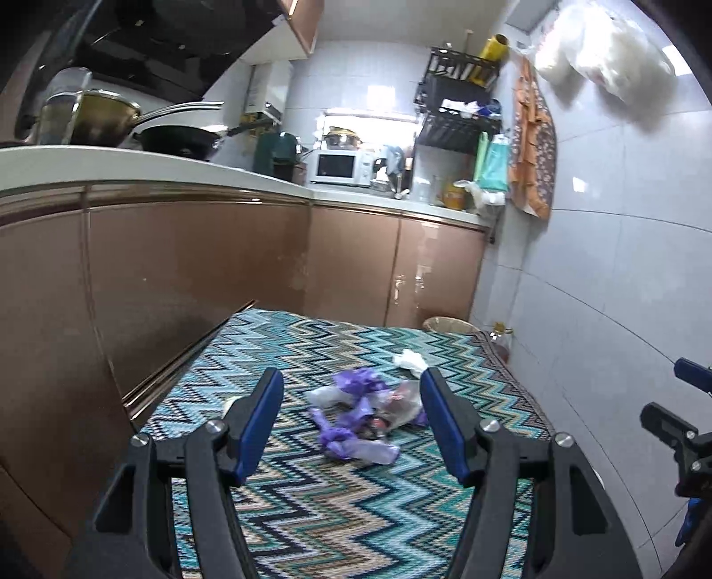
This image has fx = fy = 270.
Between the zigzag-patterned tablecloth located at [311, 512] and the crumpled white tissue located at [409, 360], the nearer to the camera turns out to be the zigzag-patterned tablecloth.
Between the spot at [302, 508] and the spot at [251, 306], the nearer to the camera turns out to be the spot at [302, 508].
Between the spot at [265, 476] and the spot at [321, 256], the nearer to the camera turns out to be the spot at [265, 476].
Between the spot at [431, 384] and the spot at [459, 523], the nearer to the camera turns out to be the spot at [431, 384].
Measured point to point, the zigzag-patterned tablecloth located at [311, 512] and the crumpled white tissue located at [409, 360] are 306 millimeters apart.
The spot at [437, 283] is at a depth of 1367 millimeters.
